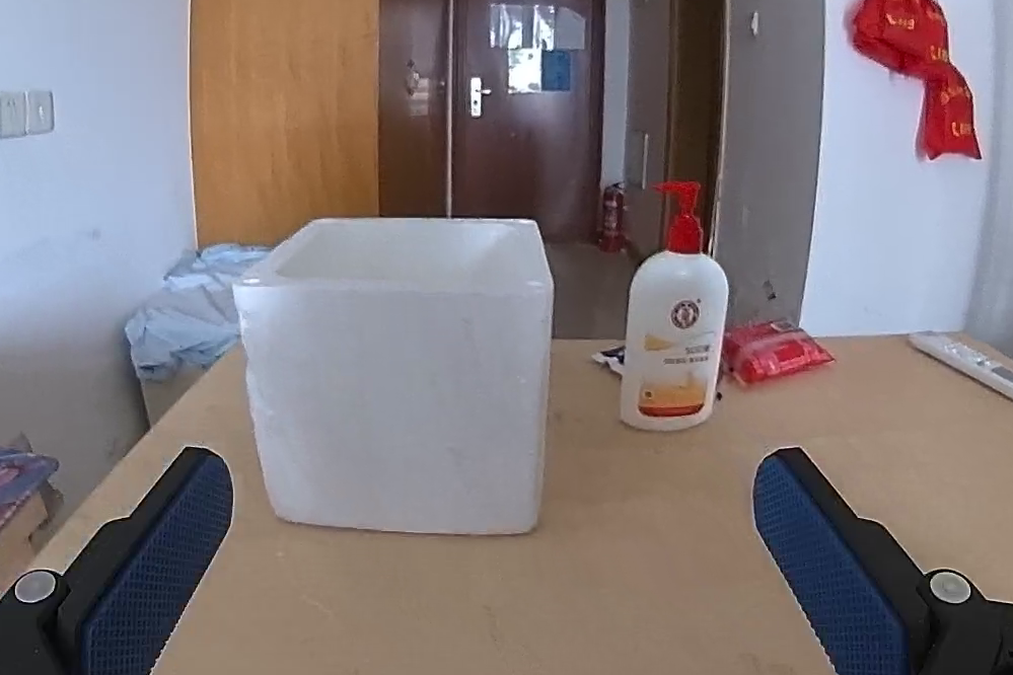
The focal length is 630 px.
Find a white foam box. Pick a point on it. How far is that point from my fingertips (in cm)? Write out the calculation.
Where the fingertips would meet: at (488, 433), depth ≈ 13.1 cm
White foam box: at (395, 376), depth ≈ 32.6 cm
Forward = object depth − fingertip depth = 32.6 − 13.1 = 19.5 cm
Right of the fingertips ≈ -4.9 cm
Down from the fingertips ≈ 2.1 cm
Distance = √(forward² + right² + down²) = √(19.5² + (-4.9)² + 2.1²) = 20.2 cm
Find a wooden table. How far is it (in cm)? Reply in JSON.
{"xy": [537, 629], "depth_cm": 28.2}
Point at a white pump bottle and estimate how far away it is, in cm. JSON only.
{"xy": [673, 330], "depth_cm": 45.1}
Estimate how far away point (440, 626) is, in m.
0.28
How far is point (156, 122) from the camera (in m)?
1.47
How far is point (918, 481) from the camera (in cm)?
37.4
